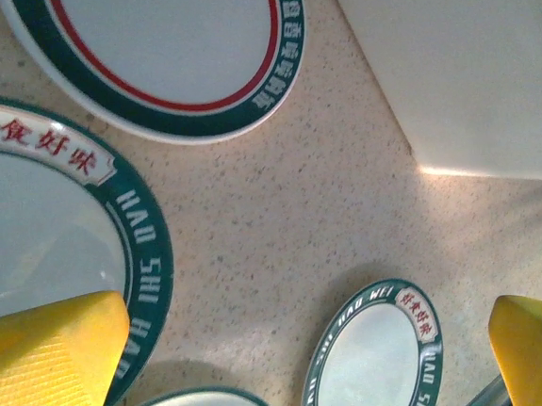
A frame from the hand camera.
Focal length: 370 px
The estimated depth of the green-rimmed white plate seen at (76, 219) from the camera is 8 inches.
